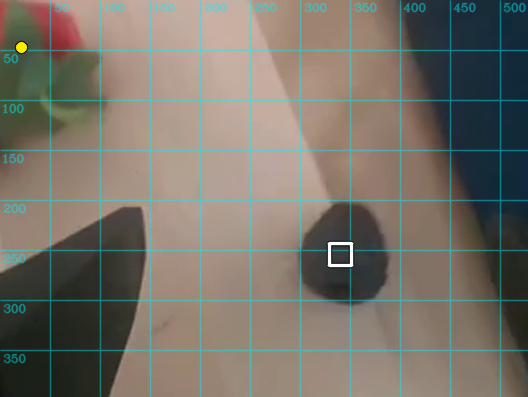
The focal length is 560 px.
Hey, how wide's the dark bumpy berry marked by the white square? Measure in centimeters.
2.2 centimetres wide.
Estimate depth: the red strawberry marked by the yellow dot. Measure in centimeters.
Its depth is about 13.7 centimetres.
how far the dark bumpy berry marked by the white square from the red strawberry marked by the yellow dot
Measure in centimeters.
Roughly 9.4 centimetres in a straight line.
